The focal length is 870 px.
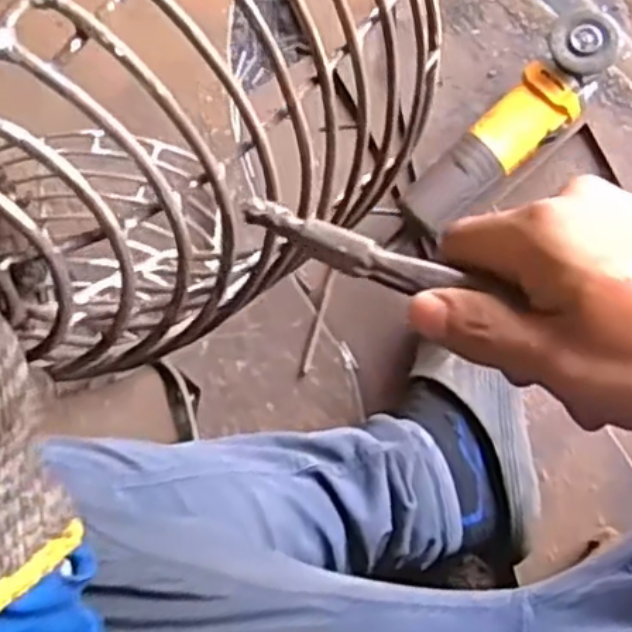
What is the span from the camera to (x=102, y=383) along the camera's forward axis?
2.957 ft

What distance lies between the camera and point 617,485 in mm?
798

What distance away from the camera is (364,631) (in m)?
0.49

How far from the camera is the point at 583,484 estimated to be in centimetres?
80.0

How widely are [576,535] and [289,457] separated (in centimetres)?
28.2

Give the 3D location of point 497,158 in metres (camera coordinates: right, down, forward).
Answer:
(0.175, -0.151, 0.816)

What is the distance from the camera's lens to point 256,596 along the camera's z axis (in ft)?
1.68

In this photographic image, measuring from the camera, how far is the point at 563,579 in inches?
19.66

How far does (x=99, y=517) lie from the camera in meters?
0.53

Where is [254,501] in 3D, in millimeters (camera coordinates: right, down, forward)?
(-36, 120, 631)

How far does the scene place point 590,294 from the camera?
0.26m

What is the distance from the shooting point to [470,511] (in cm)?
75.7

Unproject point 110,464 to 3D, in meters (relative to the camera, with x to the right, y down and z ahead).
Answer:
(-0.122, 0.088, 0.597)
